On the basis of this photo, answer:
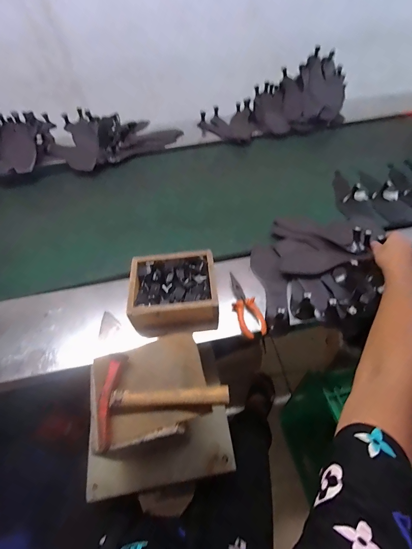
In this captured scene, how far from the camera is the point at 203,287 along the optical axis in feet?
1.932

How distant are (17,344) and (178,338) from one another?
344 mm

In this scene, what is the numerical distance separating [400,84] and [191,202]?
6.669 feet

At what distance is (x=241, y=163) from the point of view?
1.082 metres

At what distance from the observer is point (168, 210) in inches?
42.98

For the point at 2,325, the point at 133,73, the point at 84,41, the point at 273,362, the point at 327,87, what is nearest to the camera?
the point at 2,325

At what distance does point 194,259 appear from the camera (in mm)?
623

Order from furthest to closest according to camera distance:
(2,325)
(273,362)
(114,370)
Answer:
(273,362), (2,325), (114,370)

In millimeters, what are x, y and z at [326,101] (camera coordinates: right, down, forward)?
(437, -630, 1025)

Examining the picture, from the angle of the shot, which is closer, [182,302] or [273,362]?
[182,302]

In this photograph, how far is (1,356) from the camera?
576 mm

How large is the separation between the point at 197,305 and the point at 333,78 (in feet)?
3.351

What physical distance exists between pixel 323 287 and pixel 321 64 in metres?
0.927

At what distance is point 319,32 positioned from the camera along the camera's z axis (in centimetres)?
180.4

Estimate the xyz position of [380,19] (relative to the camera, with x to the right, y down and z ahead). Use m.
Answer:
(1.084, -1.585, 1.753)

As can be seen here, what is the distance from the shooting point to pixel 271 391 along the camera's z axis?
46.72 inches

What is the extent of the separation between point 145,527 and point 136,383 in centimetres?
21.7

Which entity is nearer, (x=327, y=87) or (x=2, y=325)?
(x=2, y=325)

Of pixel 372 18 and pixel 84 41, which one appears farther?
pixel 372 18

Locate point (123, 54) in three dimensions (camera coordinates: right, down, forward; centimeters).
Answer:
(-46.5, -124.5, 159.2)

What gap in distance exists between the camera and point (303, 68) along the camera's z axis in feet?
3.457

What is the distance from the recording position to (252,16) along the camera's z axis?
1.690 meters

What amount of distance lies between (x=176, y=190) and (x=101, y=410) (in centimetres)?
83.5
